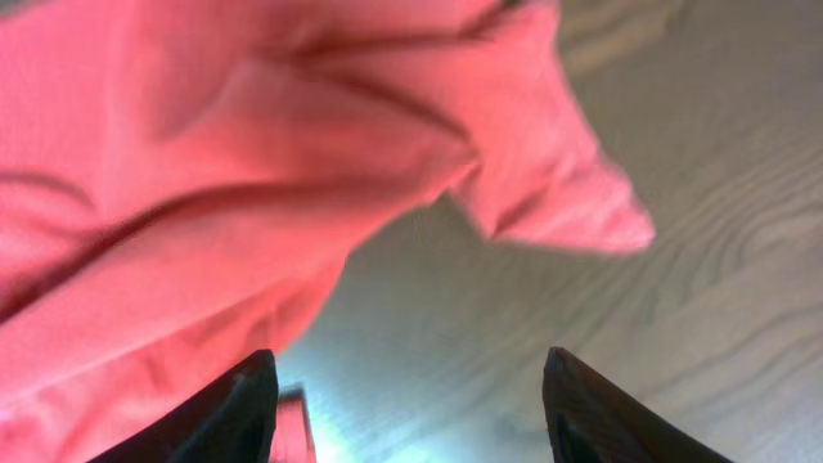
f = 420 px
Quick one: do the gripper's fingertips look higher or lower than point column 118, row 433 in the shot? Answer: The gripper's fingertips are higher in the shot.
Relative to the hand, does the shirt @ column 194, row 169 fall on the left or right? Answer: Looks like left.
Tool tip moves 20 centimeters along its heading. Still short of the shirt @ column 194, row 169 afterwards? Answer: no
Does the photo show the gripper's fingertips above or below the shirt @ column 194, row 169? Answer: The gripper's fingertips appear below the shirt @ column 194, row 169 in the photo.
